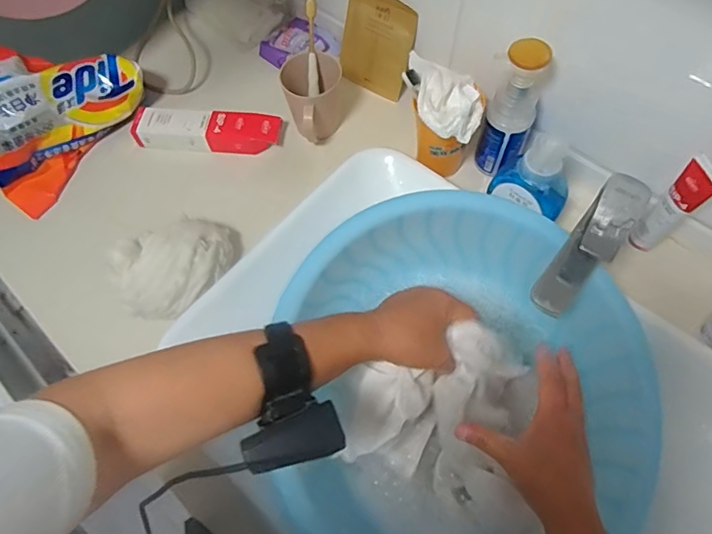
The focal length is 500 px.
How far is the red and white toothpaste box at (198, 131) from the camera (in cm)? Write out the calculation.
Opposite edges: (130, 127), (283, 133)
True span ≈ 22.7 cm
Span in the image = sqrt((283 - 130)^2 + (133 - 127)^2) = 153 px
Distance = focal length * true span / span in the image = 500 * 22.7 / 153 = 74.2 cm
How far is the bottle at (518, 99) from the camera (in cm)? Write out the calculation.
Opposite edges: (536, 38), (489, 177)
True span ≈ 17.9 cm
Span in the image = sqrt((536 - 489)^2 + (177 - 38)^2) = 147 px
Distance = focal length * true span / span in the image = 500 * 17.9 / 147 = 60.9 cm
